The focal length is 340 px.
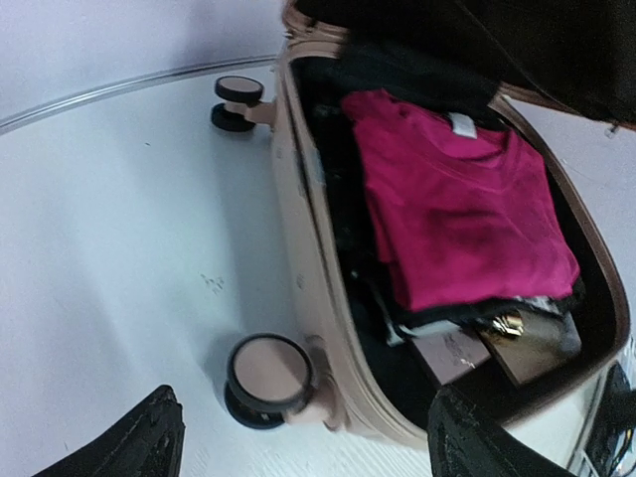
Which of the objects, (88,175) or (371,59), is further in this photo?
(371,59)

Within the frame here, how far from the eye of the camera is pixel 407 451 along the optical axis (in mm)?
242

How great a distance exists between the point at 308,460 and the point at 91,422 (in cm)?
16.1

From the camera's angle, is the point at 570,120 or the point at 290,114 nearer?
the point at 290,114

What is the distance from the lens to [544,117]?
436mm

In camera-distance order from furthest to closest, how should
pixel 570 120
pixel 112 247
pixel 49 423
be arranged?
pixel 570 120 > pixel 112 247 > pixel 49 423

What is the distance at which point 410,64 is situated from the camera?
33.5 cm

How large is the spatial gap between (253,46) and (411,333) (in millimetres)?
465

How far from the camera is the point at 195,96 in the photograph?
38.0 cm

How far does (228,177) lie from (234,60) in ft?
0.848

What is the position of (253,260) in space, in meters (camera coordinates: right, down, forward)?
(-0.049, 0.024, 0.293)

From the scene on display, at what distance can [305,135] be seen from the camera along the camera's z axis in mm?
227

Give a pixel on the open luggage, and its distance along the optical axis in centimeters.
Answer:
(298, 230), 22.1 centimeters

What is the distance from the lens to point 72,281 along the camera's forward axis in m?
0.226

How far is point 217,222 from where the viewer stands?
0.301 m

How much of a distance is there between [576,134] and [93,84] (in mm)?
702

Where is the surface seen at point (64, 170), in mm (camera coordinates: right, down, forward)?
(-242, -62, 271)

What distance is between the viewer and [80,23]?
0.902ft
